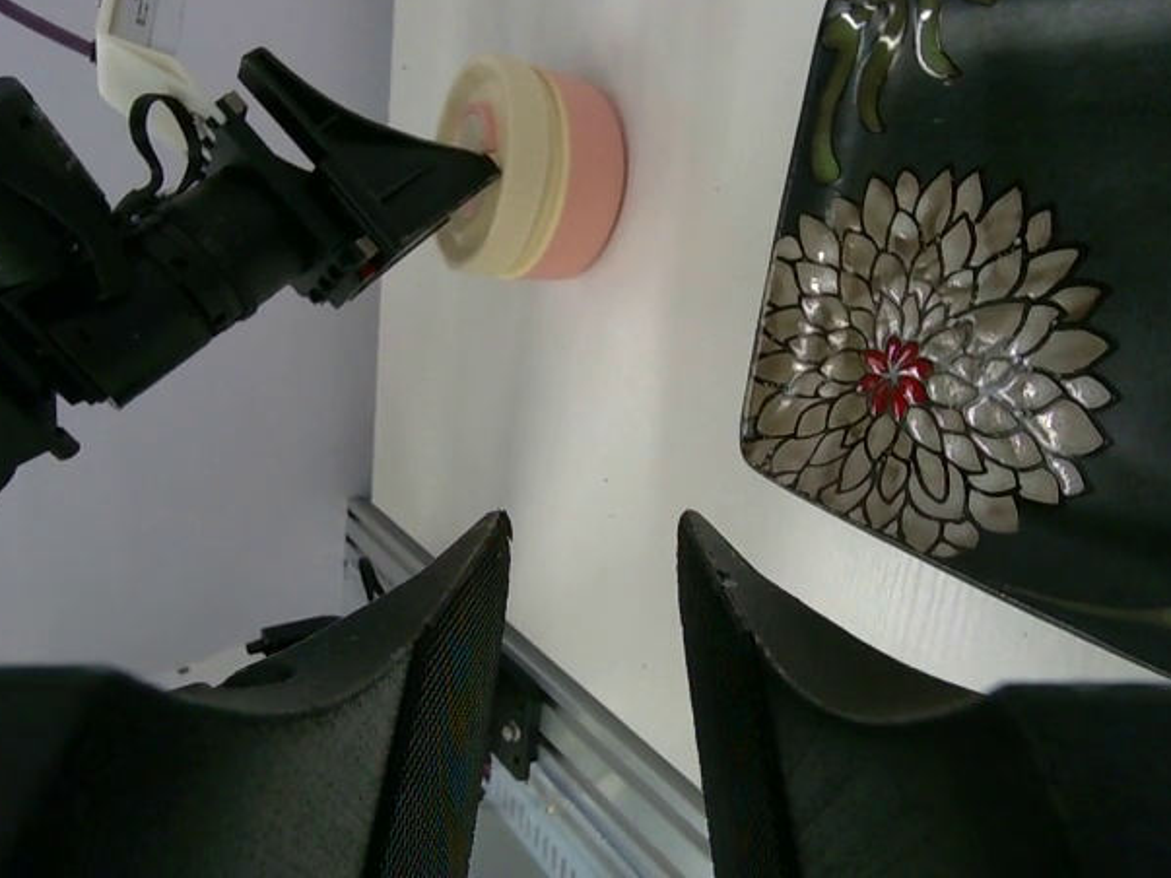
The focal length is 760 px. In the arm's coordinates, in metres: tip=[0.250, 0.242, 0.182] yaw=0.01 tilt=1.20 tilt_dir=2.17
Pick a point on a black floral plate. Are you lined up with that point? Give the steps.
Black floral plate: pixel (989, 373)
Where the gripper would land, going straight down: (997, 487)
Offset right in the picture ~ -0.003 m
Offset up in the picture ~ 0.037 m
Picture right, in the arm's axes = (cos(yaw), sin(yaw)) = (cos(0.01), sin(0.01)) = (1.000, 0.010)
Picture up, in the arm's axes = (-sin(yaw), cos(yaw)) = (-0.010, 1.000)
Move = offset right * picture right + offset up * picture up = -0.003 * (1.000, 0.010) + 0.037 * (-0.010, 1.000) = (-0.003, 0.037) m
Target = tip + move = (0.250, 0.242) + (-0.003, 0.037) = (0.247, 0.279) m
Distance to move = sqrt((-0.003)**2 + 0.037**2) = 0.037 m
Lined up (within 0.02 m)? 0.037 >= 0.02, so no
